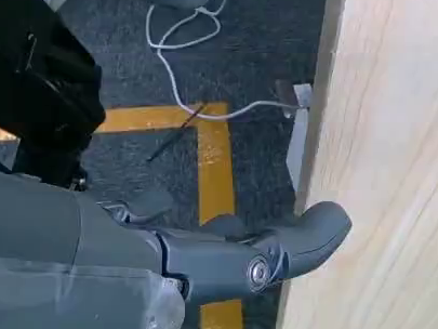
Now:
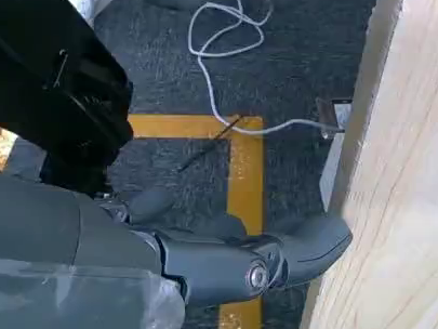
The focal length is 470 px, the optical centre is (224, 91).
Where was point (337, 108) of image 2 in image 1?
[297, 89]
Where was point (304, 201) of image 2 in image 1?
[272, 179]
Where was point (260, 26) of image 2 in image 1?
[215, 16]
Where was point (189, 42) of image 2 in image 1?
[148, 36]
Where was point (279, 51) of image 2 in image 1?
[236, 39]
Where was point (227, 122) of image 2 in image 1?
[192, 110]
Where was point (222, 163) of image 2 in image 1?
[190, 150]
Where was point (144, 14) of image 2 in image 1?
[99, 12]
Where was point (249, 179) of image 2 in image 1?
[217, 163]
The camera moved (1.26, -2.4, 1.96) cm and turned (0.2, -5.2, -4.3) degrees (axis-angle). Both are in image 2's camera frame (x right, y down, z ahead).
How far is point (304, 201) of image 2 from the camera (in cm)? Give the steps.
Same point in image 1: (272, 179)
Lens distortion: small
Corrected for the turn = (272, 179) rotated by (-0.2, 5.2, 4.3) degrees = (309, 187)
Shift in y = 187 − 201 = -14 px
Pixels from centre = 187 − 91 = 96 px
Depth = (focal length × move down − pixels from centre × move ahead) / shift = (470 × (-2.4) − 96 × 1.96) / (-14) = (-1128 − 188.16) / (-14) = -1316.16 / (-14) = 94.0 cm
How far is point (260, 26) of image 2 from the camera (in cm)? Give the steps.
Same point in image 1: (215, 16)
Lens distortion: small
Corrected for the turn = (215, 16) rotated by (-0.2, 5.2, 4.3) degrees = (263, 19)
Shift in y = 19 − 26 = -7 px, too small to triangulate
Depth by eye ≈ 133.8 cm
